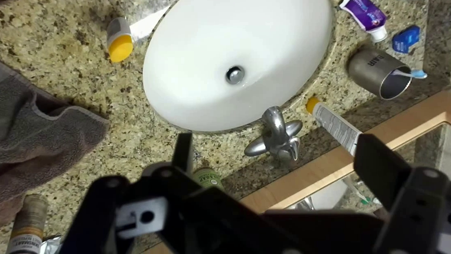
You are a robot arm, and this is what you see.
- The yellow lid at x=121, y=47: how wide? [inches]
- Somewhere near 1.3 inches.
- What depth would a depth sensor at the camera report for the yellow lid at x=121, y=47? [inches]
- Estimated at 15.4 inches.
